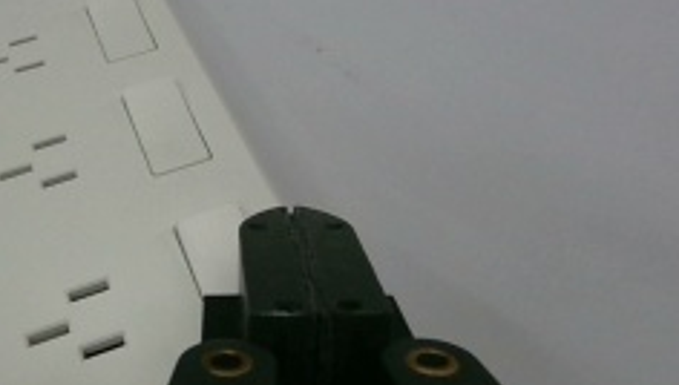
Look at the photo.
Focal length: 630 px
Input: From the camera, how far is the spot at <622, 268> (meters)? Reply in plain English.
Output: From the viewpoint of this photo, the spot at <622, 268> is 0.151m away.
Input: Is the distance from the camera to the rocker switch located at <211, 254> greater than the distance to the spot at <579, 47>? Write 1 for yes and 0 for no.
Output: 0
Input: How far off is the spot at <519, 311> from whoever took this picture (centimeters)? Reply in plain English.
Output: The spot at <519, 311> sits 14.2cm from the camera.
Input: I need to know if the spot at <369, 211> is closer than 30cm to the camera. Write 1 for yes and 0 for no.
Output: 1
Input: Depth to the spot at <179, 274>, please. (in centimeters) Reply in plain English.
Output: The spot at <179, 274> sits 11.5cm from the camera.
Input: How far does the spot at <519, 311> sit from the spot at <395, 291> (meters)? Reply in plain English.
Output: The direct distance between the spot at <395, 291> and the spot at <519, 311> works out to 0.026m.
